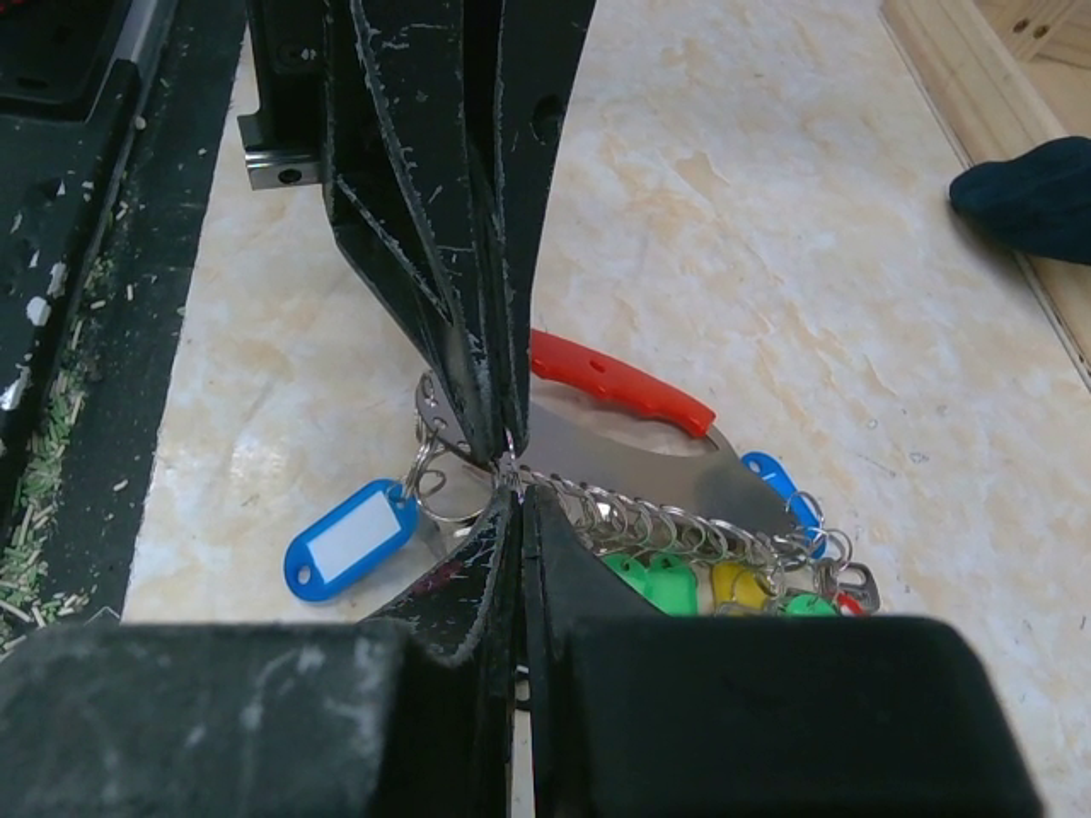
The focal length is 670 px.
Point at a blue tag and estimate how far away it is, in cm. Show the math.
Location: (372, 524)
Endpoints: (288, 587), (406, 499)
Apparent size = sqrt((406 - 288)^2 + (587 - 499)^2) = 147 px
True size ≈ 4.3 cm
Distance = focal length * true size / apparent size = 670 * 4.3 / 147 = 19.6 cm
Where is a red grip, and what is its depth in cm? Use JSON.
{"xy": [558, 358], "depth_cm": 25.2}
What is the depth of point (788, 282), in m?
0.343
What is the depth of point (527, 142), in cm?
13.8
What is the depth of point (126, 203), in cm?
28.3
